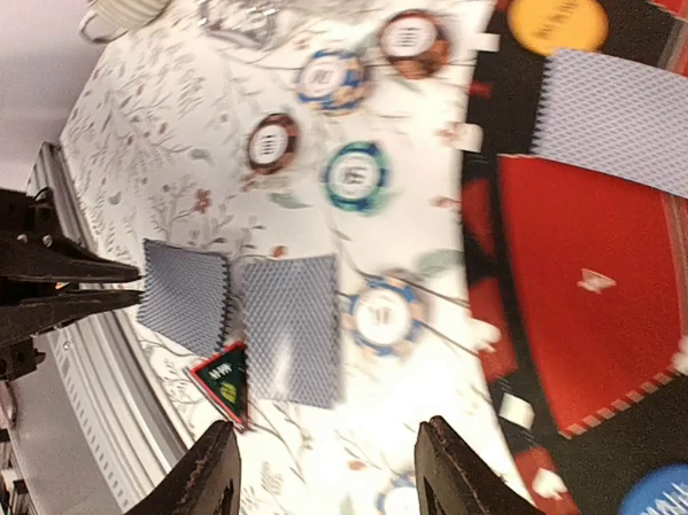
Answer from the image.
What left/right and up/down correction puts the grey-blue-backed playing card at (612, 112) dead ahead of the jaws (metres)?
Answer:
right 0.135 m; up 0.080 m
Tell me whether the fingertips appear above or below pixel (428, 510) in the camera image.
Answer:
above
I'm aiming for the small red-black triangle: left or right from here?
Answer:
left
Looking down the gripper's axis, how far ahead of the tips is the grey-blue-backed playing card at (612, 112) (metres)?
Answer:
0.091 m
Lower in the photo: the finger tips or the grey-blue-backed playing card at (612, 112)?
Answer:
the finger tips
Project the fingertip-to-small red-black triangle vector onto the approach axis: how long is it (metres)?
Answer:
0.115 m
